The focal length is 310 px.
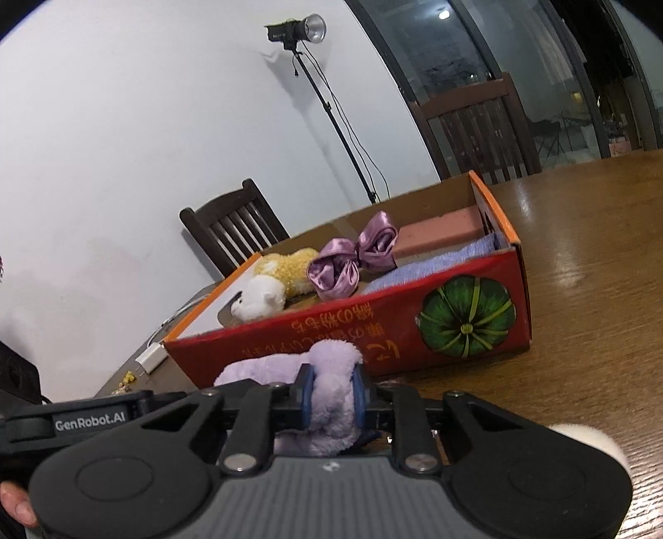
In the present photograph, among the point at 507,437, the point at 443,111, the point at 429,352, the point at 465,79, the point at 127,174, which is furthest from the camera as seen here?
the point at 465,79

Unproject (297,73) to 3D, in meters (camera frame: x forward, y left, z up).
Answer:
(1.394, 0.198, 1.282)

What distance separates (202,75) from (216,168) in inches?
20.03

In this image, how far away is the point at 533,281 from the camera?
0.212 m

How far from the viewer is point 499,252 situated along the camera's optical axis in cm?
14.0

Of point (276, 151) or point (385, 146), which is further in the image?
point (385, 146)

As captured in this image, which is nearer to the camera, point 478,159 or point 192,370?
point 192,370

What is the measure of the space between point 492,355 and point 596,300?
0.092 metres

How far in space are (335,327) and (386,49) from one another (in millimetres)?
1911

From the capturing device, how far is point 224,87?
3.616 ft

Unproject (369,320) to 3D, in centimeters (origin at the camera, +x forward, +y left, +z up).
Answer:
(18.4, -2.3, -1.3)

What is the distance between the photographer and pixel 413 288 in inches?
6.38

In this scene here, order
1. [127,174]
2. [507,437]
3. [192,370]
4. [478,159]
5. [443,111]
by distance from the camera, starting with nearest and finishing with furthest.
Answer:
[507,437]
[192,370]
[127,174]
[443,111]
[478,159]

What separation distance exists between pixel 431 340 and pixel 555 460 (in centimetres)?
13.3

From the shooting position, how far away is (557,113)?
1.255 m

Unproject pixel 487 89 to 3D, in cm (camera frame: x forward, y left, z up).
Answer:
(76.1, -52.6, 70.8)

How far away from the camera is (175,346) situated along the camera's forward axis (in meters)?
0.277

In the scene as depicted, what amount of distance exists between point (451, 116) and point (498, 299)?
109.1cm

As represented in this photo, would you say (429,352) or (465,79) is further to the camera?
(465,79)

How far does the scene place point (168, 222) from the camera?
32.04 inches

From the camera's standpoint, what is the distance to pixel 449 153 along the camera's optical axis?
1080 millimetres

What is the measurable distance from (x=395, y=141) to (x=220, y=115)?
3.320 ft

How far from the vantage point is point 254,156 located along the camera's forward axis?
1.222 metres
